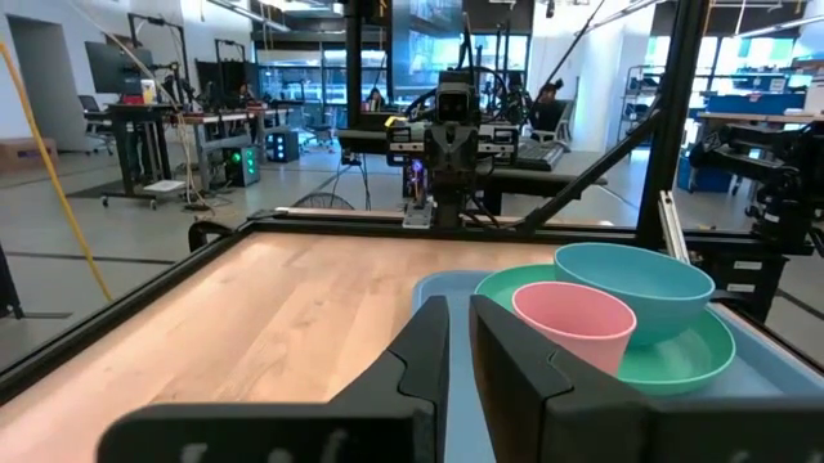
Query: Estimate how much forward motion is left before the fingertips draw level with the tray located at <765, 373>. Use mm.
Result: 222 mm ahead.
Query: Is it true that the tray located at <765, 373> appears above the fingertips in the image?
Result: No.
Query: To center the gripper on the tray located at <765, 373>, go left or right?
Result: I'm going with right.
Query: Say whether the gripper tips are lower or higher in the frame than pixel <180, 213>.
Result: The gripper tips are lower in the frame.
